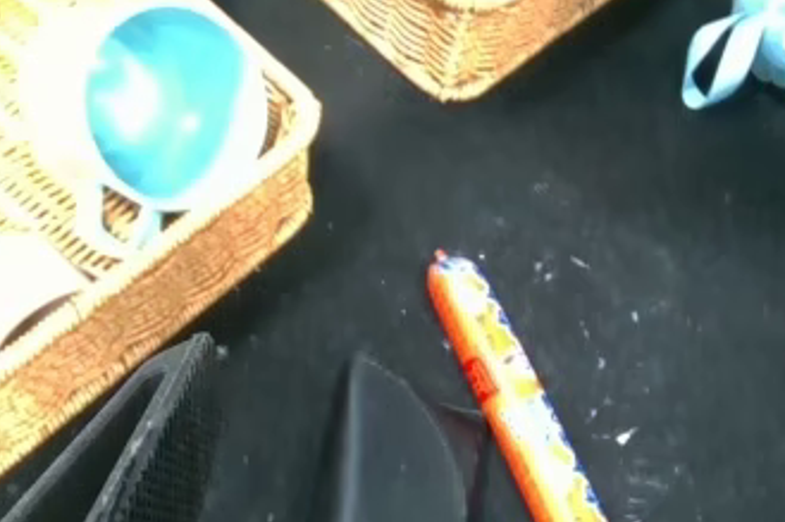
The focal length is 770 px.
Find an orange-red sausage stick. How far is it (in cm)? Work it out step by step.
Position in the image: (487, 346)
Endpoints: (497, 439), (552, 412)
Span in pixels = sqrt((552 - 497)^2 + (439 - 412)^2) = 61 px
True span: about 2.7 cm
Depth = focal length * true span / span in pixels = 770 * 2.7 / 61 = 34.1 cm
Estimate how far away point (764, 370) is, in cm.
39.6
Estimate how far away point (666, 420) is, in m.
0.374
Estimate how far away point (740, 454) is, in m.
0.374
